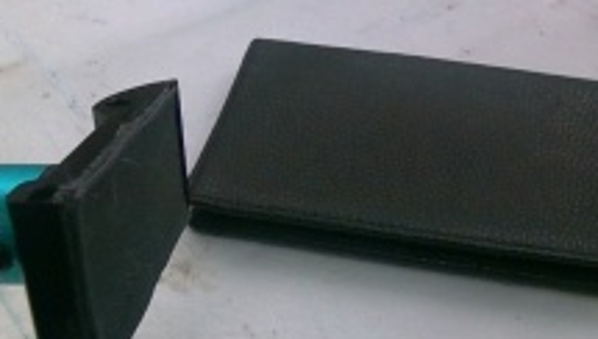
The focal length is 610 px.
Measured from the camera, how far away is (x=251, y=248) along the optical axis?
19.8 cm

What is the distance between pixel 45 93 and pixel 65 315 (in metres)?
0.207

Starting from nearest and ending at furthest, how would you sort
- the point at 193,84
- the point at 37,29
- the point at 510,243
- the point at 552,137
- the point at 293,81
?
1. the point at 510,243
2. the point at 552,137
3. the point at 293,81
4. the point at 193,84
5. the point at 37,29

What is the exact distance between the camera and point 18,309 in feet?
0.599

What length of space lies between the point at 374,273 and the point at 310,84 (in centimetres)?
7.8

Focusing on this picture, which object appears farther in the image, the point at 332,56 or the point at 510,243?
the point at 332,56

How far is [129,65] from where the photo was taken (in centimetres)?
26.8

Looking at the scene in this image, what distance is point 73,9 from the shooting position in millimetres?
301

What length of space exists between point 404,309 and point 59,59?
186 mm

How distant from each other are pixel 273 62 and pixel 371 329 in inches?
4.44

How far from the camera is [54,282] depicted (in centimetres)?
6.7

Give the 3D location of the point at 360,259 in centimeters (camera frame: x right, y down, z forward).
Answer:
(2.0, 2.8, 19.5)

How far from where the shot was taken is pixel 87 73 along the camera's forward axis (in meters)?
0.263

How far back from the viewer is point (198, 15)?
29.9 cm

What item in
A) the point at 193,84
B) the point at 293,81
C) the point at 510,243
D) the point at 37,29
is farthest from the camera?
the point at 37,29

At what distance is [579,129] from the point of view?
21.3cm

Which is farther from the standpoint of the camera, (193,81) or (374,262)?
(193,81)

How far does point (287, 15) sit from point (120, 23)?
0.081 meters

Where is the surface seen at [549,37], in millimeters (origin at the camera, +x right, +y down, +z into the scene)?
(127, -67, 291)

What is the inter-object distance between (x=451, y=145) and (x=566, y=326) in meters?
0.067

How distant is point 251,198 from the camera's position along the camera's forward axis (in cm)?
19.0

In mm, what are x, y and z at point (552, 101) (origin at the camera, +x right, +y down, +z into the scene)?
(97, -26, 224)

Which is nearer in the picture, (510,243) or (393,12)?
(510,243)
